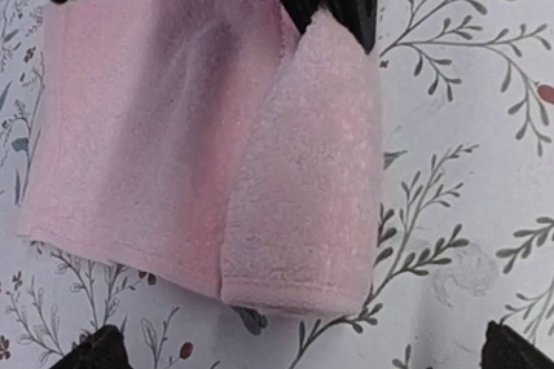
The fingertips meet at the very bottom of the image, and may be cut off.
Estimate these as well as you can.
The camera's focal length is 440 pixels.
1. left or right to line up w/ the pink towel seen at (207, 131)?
Left
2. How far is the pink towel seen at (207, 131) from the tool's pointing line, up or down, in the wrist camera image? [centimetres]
Up 0.5 centimetres
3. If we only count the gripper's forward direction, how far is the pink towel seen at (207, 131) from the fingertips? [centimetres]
10.9 centimetres
